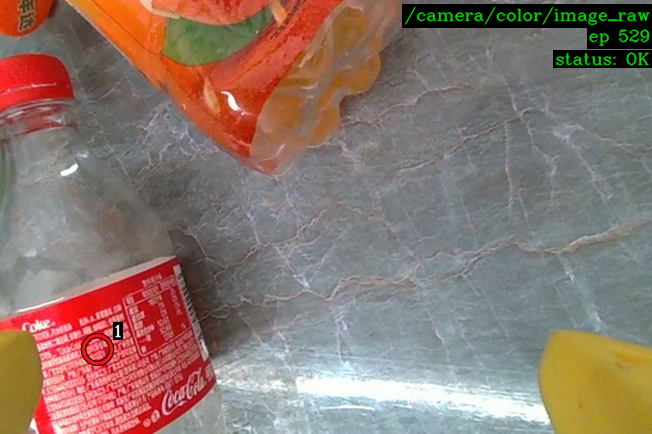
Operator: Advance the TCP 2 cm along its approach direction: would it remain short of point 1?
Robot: Yes
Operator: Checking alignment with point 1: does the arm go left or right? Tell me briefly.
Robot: Hmm, left.
